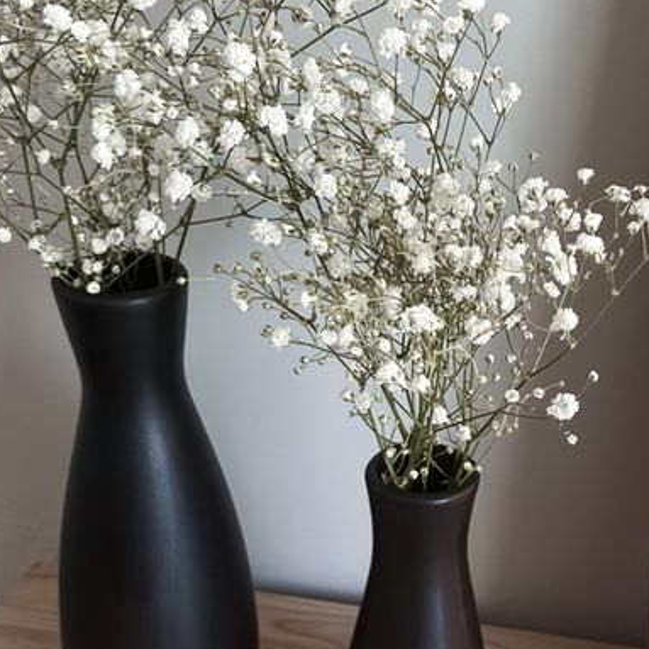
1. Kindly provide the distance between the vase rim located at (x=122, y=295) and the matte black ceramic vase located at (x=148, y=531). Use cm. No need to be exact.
10 centimeters
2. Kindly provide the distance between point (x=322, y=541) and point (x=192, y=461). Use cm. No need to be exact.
13 centimeters
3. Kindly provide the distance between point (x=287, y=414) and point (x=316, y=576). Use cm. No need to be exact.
9 centimeters
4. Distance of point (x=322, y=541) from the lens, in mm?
853 millimeters
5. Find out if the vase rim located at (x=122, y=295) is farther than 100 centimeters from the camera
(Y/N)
N
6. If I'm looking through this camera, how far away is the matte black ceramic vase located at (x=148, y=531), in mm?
731 millimeters
